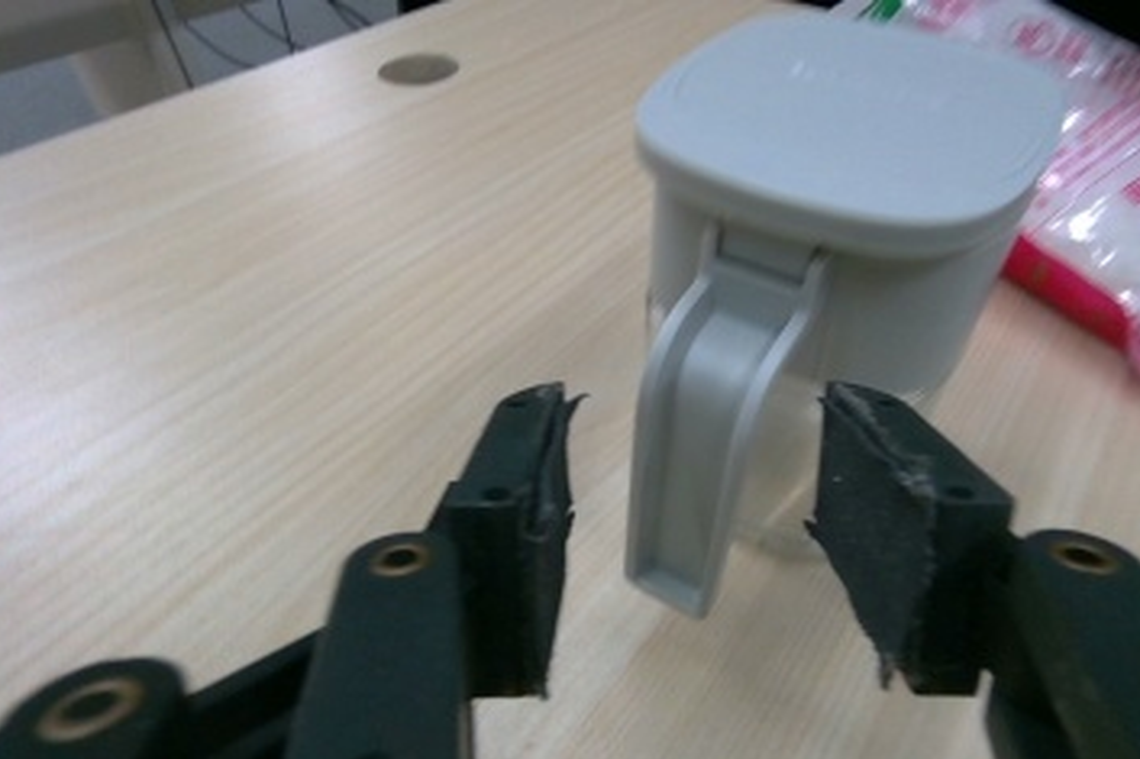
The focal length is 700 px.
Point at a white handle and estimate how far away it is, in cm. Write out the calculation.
Location: (737, 324)
Opposite edges: (639, 392), (752, 433)
Size in pixels = sqrt((752 - 639)**2 + (433 - 392)**2) = 120 px
Physical size ~ 2.1 cm
Distance = focal length * physical size / size in pixels = 700 * 2.1 / 120 = 12.2 cm
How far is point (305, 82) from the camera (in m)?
0.425
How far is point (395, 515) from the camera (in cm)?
20.5
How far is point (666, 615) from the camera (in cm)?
18.3
